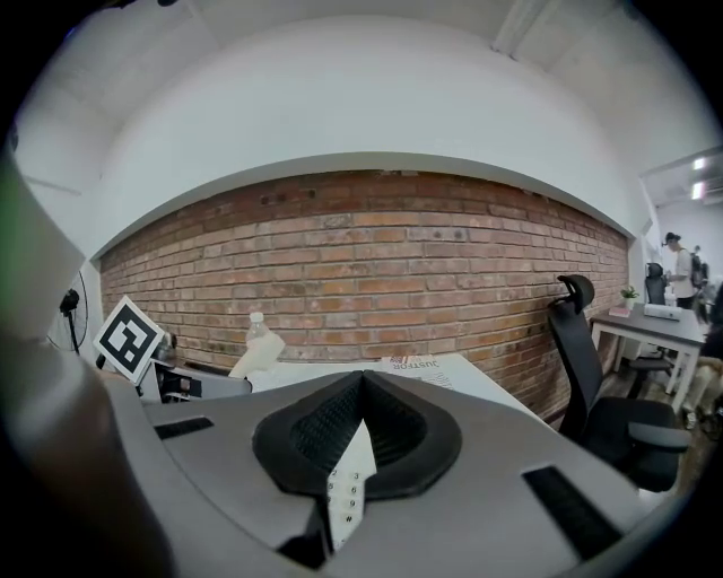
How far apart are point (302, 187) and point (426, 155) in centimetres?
44.7

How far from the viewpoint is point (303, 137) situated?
421 millimetres

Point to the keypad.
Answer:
(351, 481)

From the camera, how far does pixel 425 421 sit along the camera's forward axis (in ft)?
0.177

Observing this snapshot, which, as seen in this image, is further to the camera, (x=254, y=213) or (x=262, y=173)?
(x=254, y=213)

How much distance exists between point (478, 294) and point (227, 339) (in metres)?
1.029

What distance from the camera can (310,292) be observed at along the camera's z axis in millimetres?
582

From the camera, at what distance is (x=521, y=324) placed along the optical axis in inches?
23.19

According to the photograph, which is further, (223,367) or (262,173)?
(223,367)

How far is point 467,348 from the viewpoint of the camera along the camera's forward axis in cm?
59.1

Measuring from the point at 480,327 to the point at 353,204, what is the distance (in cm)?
67.6

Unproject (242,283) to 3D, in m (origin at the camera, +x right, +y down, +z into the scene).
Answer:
(-0.471, -0.014, 0.581)

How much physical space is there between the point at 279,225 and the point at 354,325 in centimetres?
45.8

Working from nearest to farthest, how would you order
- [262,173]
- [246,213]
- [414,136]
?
[414,136]
[262,173]
[246,213]

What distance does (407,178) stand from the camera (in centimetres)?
56.6

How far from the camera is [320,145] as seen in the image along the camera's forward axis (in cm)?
42.3

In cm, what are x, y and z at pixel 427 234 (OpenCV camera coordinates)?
(22.8, -19.1, 57.6)

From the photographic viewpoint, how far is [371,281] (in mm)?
581
